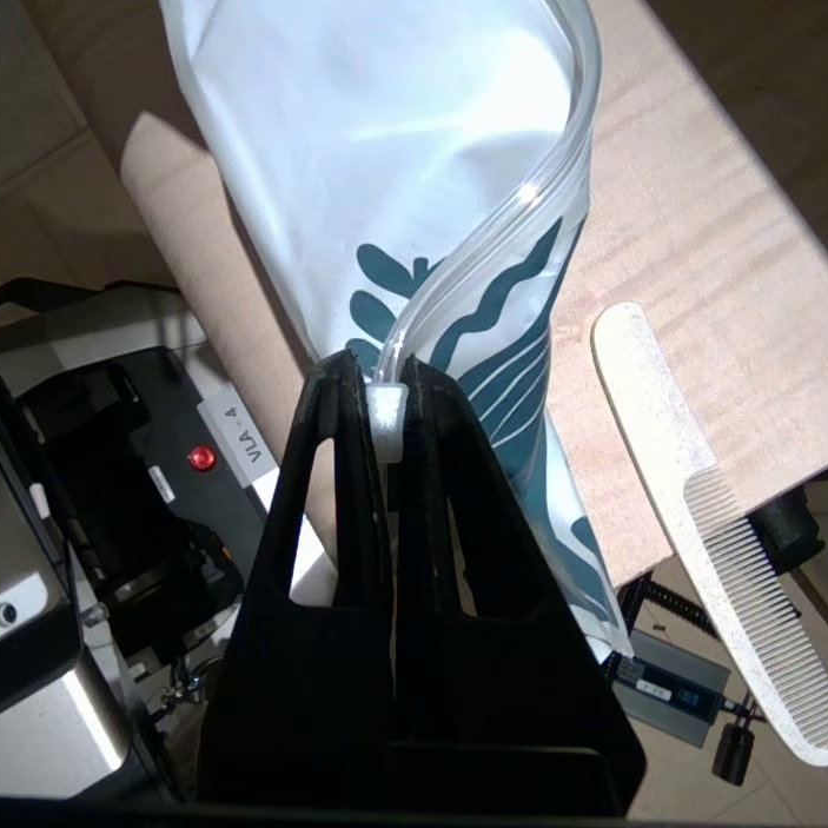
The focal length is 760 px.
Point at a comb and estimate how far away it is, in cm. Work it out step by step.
Pixel: (707, 529)
Endpoints: (679, 557), (748, 522)
Apparent size = √((748 − 679)² + (557 − 522)²) = 77 px
Real size ≈ 2.7 cm
Distance from the camera = focal length × real size ÷ apparent size = 760 × 2.7 ÷ 77 = 26.6 cm
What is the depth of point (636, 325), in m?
0.27
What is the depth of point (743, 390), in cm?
26.7
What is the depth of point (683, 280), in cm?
27.4
